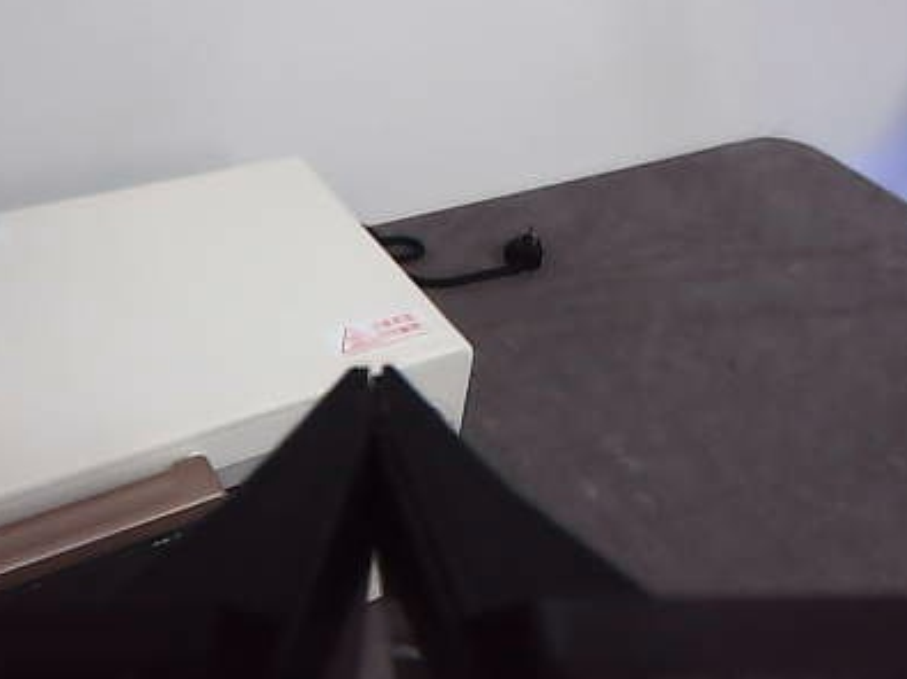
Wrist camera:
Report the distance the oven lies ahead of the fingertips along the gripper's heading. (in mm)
300 millimeters
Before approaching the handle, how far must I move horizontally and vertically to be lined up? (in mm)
Left 131 millimeters, down 206 millimeters
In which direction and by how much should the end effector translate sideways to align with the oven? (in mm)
Left 152 millimeters
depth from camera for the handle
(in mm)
421 millimeters
